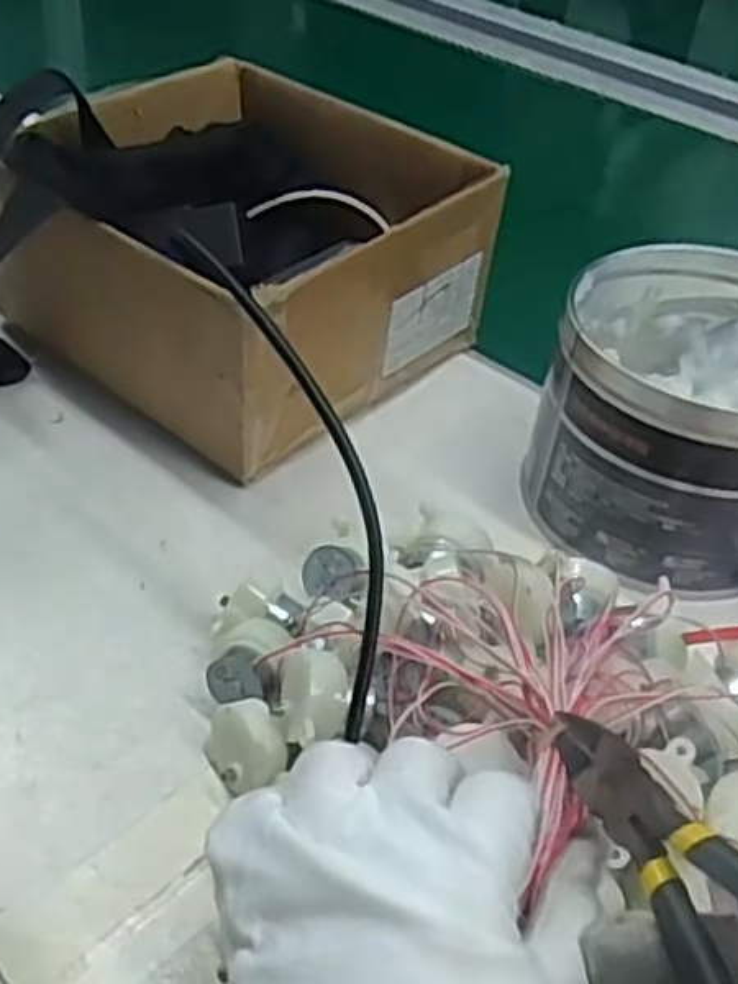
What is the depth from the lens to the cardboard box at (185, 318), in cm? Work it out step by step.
Opposite edges: (92, 106), (481, 313)
True size across the view ≈ 23.5 cm
Apparent size = √((481 - 92)² + (313 - 106)²) = 441 px
Focal length ≈ 1030 px
Distance = focal length · true size / apparent size = 1030 · 23.5 / 441 = 54.9 cm
